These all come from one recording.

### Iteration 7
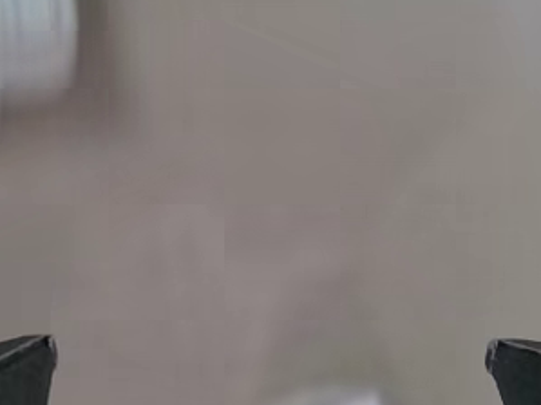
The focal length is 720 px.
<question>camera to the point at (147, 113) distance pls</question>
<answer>7.0 inches</answer>
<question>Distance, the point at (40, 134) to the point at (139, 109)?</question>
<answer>1.0 inches</answer>

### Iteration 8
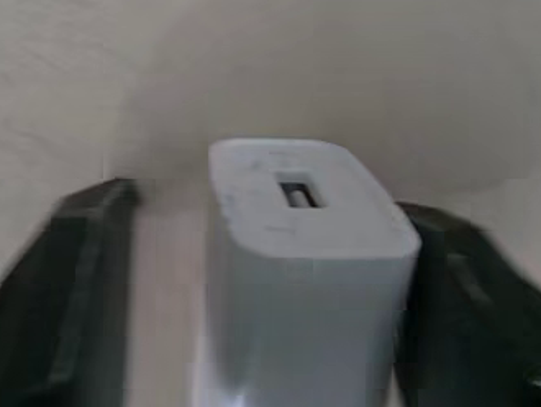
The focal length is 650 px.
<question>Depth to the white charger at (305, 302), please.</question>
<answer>3.1 inches</answer>

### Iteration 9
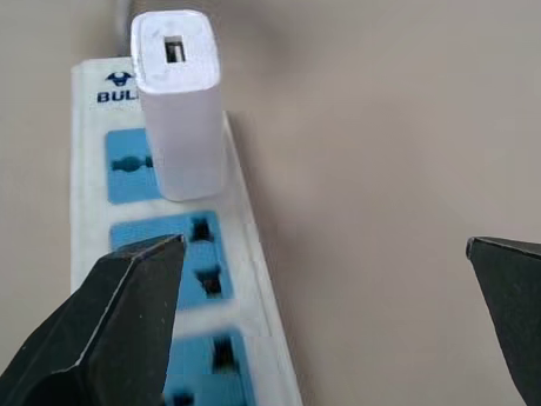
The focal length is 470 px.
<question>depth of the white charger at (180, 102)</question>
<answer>5.5 inches</answer>
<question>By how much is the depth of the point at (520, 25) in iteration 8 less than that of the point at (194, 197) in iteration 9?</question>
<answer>2.7 inches</answer>
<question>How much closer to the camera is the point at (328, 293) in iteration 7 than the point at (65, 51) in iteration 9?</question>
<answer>2.7 inches</answer>
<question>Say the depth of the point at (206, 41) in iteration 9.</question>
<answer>5.9 inches</answer>
